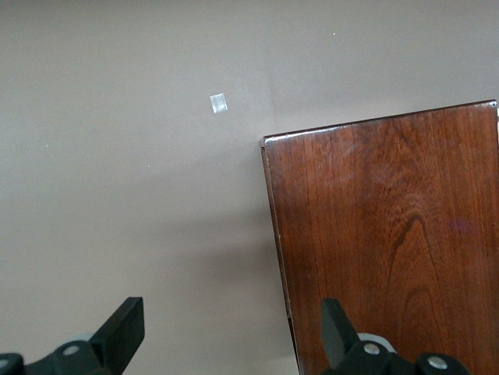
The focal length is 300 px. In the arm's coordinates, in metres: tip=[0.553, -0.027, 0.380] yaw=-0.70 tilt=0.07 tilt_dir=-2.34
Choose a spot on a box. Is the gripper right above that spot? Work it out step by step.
Box: at (390, 235)
Going straight down, the gripper lands at: (247, 191)
Offset right in the picture: about 0.168 m
Offset up in the picture: about -0.021 m
Picture right, in the arm's axes = (cos(yaw), sin(yaw)) = (cos(-0.70), sin(-0.70)) = (0.765, -0.644)
Picture up, in the arm's axes = (-sin(yaw), cos(yaw)) = (0.644, 0.765)
Move = offset right * picture right + offset up * picture up = 0.168 * (0.765, -0.644) + (-0.021) * (0.644, 0.765) = (0.115, -0.124) m
Goal = tip + move = (0.553, -0.027) + (0.115, -0.124) = (0.668, -0.151) m
Distance to move = sqrt(0.115^2 + (-0.124)^2) = 0.169 m
Lined up (within 0.02 m)? 0.169 >= 0.02, so no
